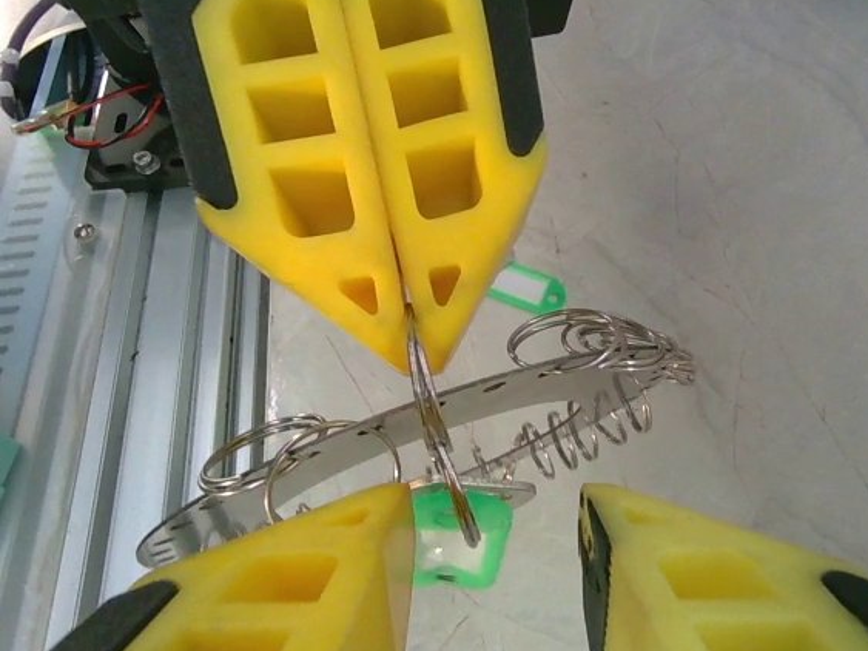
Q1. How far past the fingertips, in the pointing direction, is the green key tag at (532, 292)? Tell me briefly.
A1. 0.206 m forward.

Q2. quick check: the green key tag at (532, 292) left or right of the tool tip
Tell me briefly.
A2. Right for the green key tag at (532, 292).

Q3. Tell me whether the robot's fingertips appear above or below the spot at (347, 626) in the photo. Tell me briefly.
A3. The robot's fingertips appear above the spot at (347, 626) in the photo.

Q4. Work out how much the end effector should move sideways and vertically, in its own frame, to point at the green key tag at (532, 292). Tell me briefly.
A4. You'd move 0.021 m right and 0.065 m down.

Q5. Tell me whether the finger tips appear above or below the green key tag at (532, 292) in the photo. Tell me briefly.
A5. The finger tips appear below the green key tag at (532, 292) in the photo.

